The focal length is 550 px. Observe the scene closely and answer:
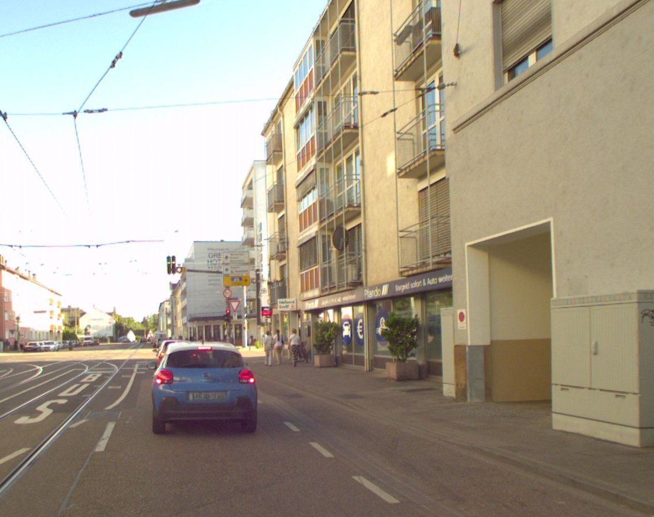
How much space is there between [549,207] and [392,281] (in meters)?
8.77

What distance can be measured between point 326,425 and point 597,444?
13.0 feet

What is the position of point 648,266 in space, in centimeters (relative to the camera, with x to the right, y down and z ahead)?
(387, 18, 790)

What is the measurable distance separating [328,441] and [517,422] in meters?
2.97

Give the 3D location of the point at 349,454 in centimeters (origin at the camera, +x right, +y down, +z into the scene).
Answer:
(26, 255, 718)

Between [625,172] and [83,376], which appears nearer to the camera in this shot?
[625,172]

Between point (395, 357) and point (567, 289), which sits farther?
point (395, 357)

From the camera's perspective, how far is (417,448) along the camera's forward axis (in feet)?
24.4

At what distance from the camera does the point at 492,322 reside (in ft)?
38.5

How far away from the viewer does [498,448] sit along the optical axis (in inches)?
282

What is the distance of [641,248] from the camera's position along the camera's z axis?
8010mm

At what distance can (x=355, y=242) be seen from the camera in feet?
70.4

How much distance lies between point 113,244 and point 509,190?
1693 cm

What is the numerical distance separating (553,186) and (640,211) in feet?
5.34

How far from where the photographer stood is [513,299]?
1194cm

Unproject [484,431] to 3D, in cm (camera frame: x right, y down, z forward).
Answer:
(221, 251, 835)

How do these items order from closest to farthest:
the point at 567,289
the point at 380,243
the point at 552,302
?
the point at 552,302
the point at 567,289
the point at 380,243

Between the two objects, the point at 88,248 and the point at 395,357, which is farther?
the point at 88,248

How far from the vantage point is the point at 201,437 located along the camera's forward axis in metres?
8.03

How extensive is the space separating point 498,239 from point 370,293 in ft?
25.1

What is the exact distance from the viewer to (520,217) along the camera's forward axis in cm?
1024

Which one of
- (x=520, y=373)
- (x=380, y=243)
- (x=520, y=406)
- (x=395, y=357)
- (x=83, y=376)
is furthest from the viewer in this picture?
(x=83, y=376)

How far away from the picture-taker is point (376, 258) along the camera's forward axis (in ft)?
63.7
